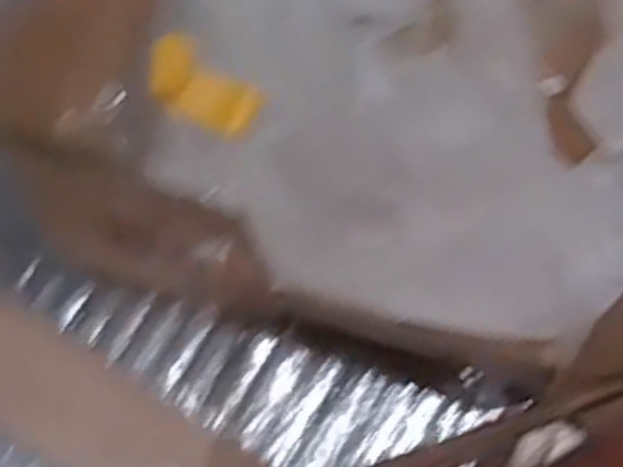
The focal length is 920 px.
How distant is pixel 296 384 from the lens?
0.65 metres

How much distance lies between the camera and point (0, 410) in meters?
0.64

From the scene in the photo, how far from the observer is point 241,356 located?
65.7 centimetres

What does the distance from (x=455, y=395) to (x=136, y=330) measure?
229 mm

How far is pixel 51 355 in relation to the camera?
656 mm

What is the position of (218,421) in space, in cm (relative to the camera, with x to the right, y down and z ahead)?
(-6.6, 13.0, 63.7)

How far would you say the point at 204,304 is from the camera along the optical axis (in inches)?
26.20

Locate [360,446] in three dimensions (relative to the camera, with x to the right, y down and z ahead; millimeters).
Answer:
(31, 143, 629)

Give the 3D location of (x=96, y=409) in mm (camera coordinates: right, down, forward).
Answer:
(-152, 123, 638)

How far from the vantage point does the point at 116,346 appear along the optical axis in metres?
0.66

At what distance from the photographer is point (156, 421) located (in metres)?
0.64

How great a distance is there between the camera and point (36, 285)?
0.66 m

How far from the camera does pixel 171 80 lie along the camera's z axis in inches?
20.27

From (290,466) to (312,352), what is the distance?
0.265ft
